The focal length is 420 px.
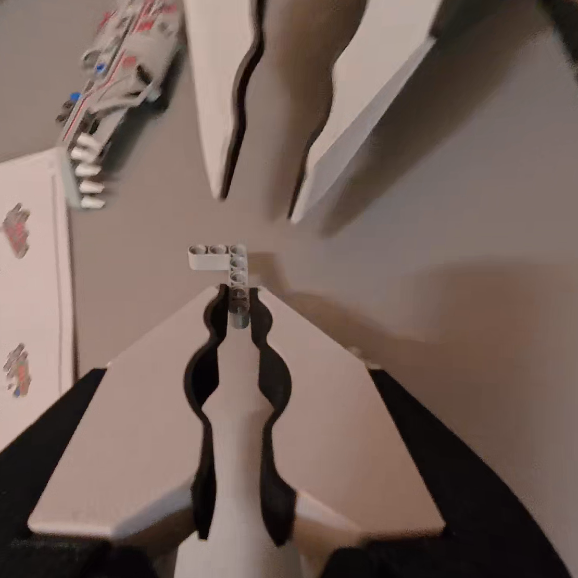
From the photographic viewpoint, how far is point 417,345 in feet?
0.595

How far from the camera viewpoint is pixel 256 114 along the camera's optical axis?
8.80 inches

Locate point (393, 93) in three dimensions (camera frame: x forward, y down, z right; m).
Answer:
(0.137, -0.057, 0.030)

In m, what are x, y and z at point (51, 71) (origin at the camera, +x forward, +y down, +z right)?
(0.247, -0.126, -0.140)

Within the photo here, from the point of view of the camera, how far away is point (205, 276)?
19.9 centimetres

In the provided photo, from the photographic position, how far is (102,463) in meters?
0.068

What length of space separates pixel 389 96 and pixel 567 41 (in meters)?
1.193

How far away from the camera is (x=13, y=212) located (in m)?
0.219

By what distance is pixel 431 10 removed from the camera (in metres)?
0.126

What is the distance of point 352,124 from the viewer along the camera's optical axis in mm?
137

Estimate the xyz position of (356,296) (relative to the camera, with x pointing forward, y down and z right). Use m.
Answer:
(0.190, 0.005, 0.028)

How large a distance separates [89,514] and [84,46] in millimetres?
273

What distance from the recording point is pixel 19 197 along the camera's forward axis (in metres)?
0.222

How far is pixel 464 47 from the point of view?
22.3 centimetres
